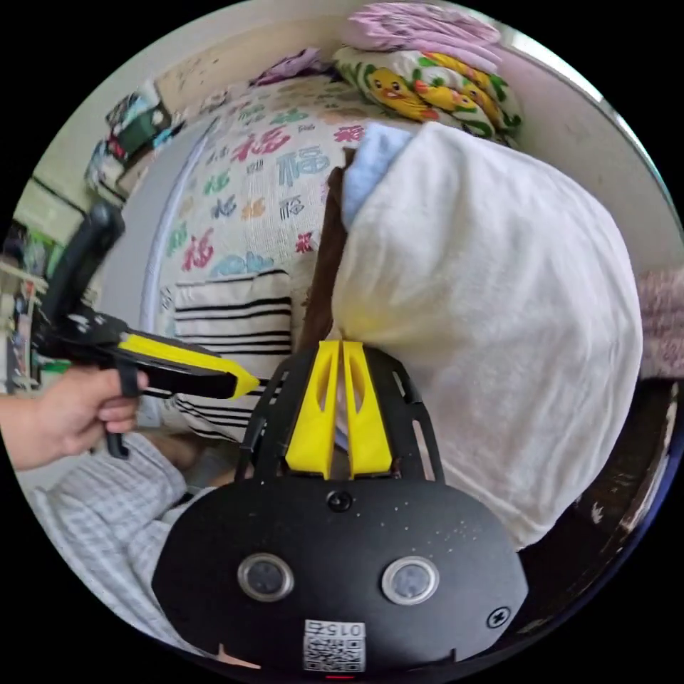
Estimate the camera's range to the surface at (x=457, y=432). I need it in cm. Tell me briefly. Roughly 11.5 centimeters from the viewpoint.
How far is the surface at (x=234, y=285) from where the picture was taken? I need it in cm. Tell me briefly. Depth: 36.1 centimeters.
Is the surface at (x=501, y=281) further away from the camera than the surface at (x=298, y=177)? no
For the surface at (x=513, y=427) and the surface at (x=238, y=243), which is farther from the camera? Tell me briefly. The surface at (x=238, y=243), I'd say.
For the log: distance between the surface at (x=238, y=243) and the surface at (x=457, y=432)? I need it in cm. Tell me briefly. Around 49.1 centimeters, point to point.
